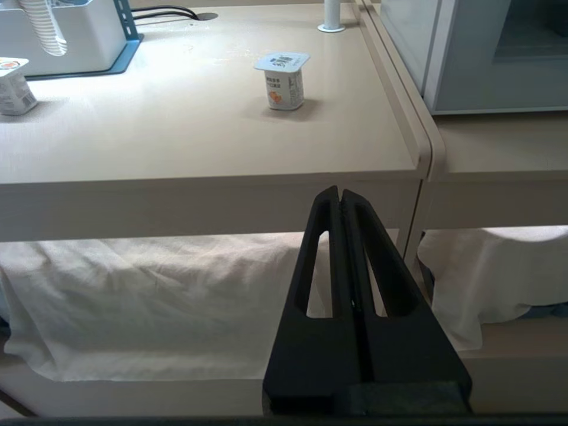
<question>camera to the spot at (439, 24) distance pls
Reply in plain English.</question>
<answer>44.9 centimetres or so.</answer>
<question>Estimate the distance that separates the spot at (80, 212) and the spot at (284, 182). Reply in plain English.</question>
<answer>Looks like 25.2 centimetres.</answer>
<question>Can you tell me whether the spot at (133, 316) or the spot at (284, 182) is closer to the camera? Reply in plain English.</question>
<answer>Looks like the spot at (284, 182).</answer>
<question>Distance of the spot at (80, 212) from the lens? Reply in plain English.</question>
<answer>48.0 centimetres.</answer>
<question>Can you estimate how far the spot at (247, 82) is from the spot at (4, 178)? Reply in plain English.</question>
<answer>Around 35.0 centimetres, point to point.</answer>
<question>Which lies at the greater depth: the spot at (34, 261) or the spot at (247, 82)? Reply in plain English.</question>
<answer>The spot at (34, 261), by depth.</answer>
